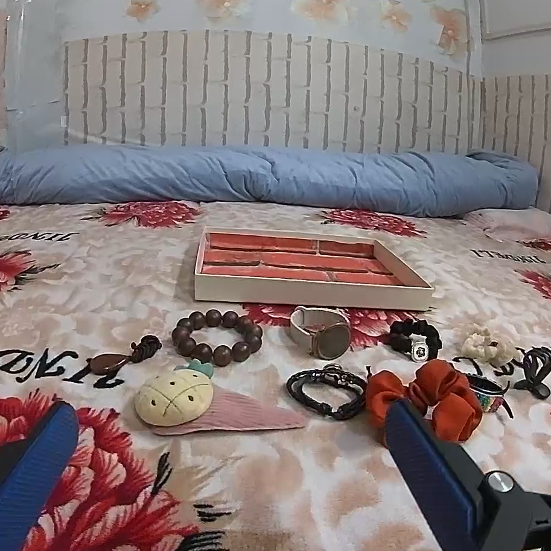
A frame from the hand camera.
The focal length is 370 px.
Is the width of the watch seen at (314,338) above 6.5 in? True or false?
False
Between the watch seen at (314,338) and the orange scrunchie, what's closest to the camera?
Pretty sure it's the orange scrunchie.
